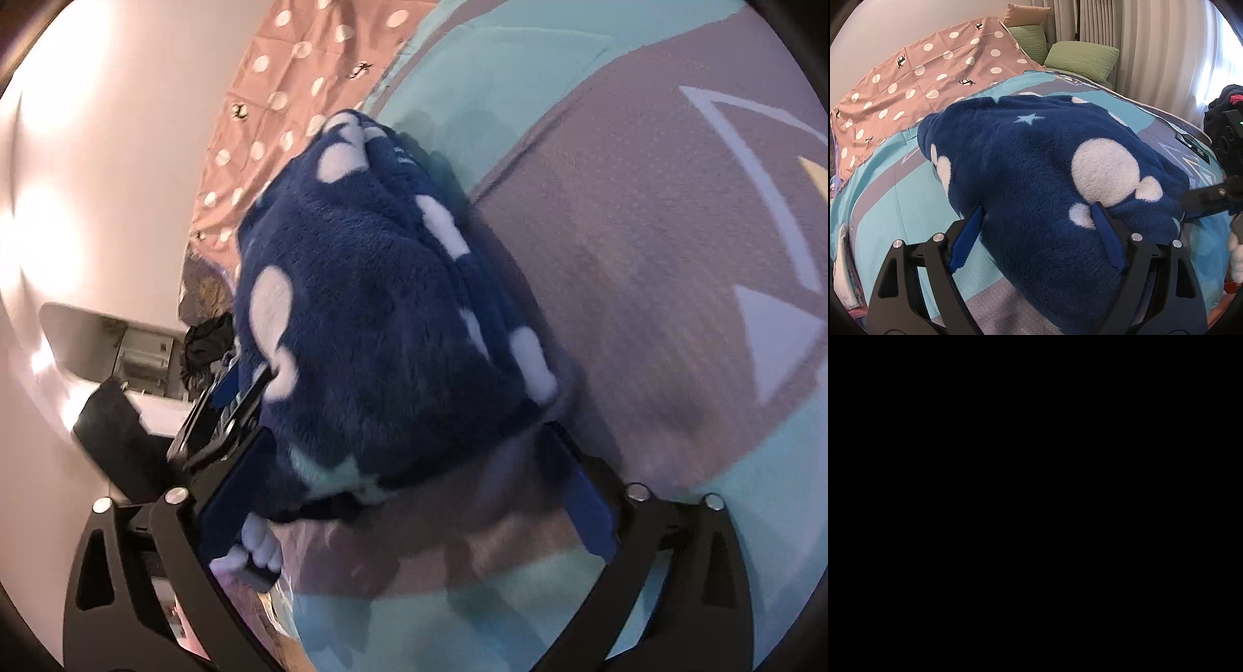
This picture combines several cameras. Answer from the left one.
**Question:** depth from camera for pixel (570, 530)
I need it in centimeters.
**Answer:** around 8.7 centimeters

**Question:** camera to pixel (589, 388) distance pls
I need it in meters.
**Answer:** around 0.098 meters

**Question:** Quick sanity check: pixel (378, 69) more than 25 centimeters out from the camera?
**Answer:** yes

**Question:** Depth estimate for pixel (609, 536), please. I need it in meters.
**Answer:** around 0.057 meters

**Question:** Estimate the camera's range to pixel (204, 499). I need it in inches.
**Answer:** around 2.5 inches

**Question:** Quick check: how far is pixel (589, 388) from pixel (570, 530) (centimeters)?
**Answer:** around 5.2 centimeters

